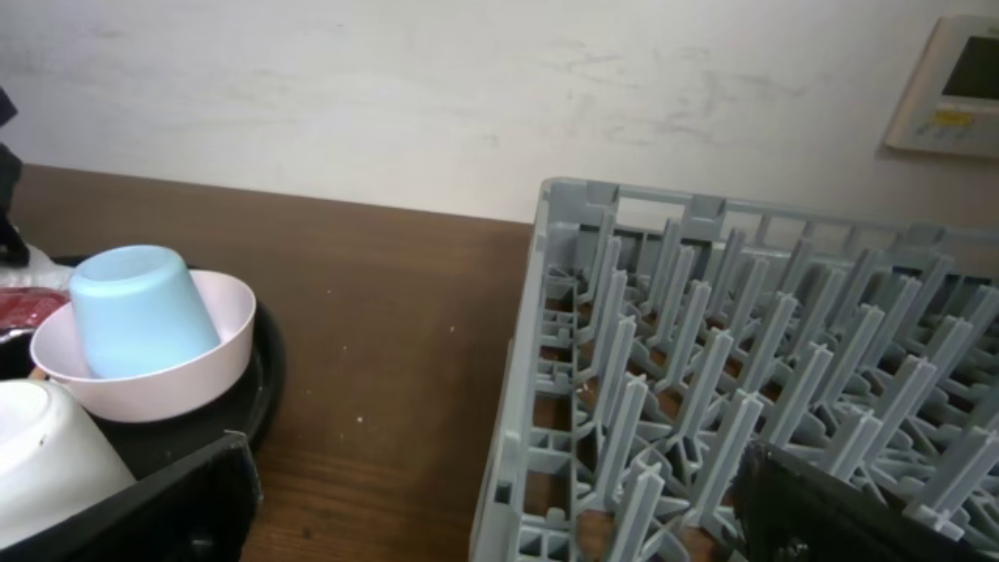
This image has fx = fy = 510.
From the wrist camera's view, which side of the light blue cup faces toward the gripper: right or left?
(a) left
(b) right
Answer:
b
From the camera's perspective, if the gripper moves sideways to knock the light blue cup aside, is the gripper side farthest from the light blue cup its right or left?
(a) left
(b) right
Answer:
b
Someone sees this photo reflected in a mirror. Which half, right or left, should they look at to find the part of the white bowl at (161, 395)?
(a) right
(b) left
Answer:
a
